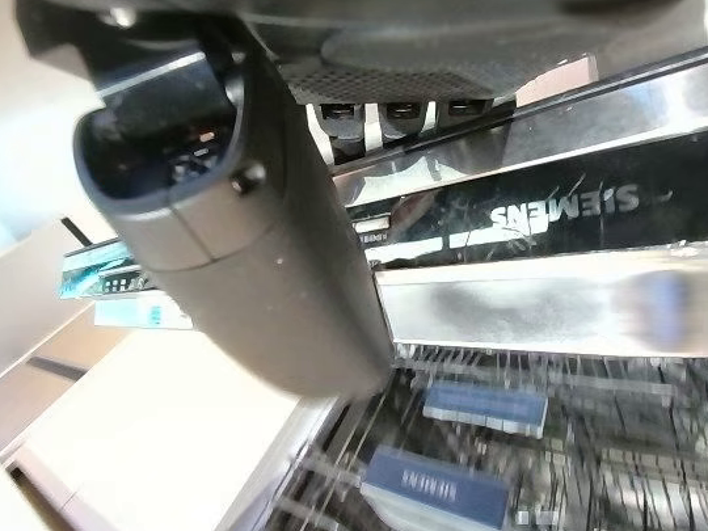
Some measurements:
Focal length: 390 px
Please tell me the depth of pixel 442,279 as seen from the camera.
a) 17 millimeters
b) 59 millimeters
c) 32 millimeters
d) 108 millimeters

d)

Verify: pixel 345,58 has smaller depth from the camera than pixel 624,74.
a) Yes
b) No

a)

depth of pixel 643,113
a) 95 millimeters
b) 46 millimeters

a)

the camera and pixel 121,256 more than 460 millimeters apart?
a) Yes
b) No

b)

Depth of pixel 333,78 from the viewer?
a) 109 millimeters
b) 77 millimeters

b)

What's the camera depth reading for pixel 126,105?
a) 28 millimeters
b) 13 millimeters
c) 59 millimeters
d) 6 millimeters

c)

